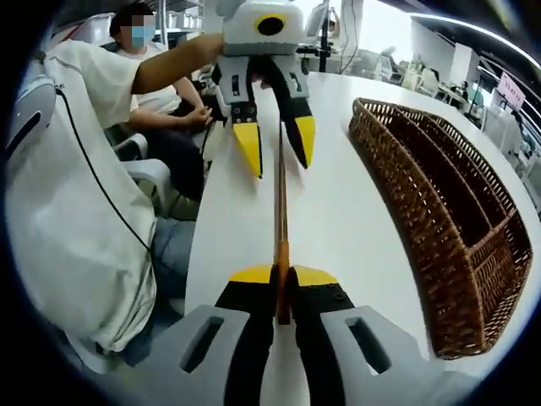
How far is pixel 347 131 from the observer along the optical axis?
0.857 feet

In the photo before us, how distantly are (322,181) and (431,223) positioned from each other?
0.117 metres

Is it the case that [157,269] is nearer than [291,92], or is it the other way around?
[291,92]

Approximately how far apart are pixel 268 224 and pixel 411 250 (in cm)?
13.5

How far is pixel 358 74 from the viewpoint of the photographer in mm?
2384

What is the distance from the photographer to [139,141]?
1.671ft

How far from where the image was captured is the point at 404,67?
8.333ft

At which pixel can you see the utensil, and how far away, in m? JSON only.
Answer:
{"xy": [281, 203], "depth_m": 0.158}

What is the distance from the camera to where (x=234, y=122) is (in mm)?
143

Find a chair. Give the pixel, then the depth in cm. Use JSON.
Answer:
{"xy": [148, 173], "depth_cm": 37.5}

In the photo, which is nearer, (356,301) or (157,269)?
(356,301)

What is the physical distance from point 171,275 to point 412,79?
14.060 feet

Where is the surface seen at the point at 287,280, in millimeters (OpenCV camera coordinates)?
(5, 62, 109)

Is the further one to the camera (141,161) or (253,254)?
(141,161)

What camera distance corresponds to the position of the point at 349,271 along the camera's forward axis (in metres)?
0.119

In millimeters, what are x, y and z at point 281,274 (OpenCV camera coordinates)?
(1, 60, 114)

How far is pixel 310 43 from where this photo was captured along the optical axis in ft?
1.978

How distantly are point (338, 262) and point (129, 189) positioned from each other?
370 millimetres

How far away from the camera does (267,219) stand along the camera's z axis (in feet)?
0.504
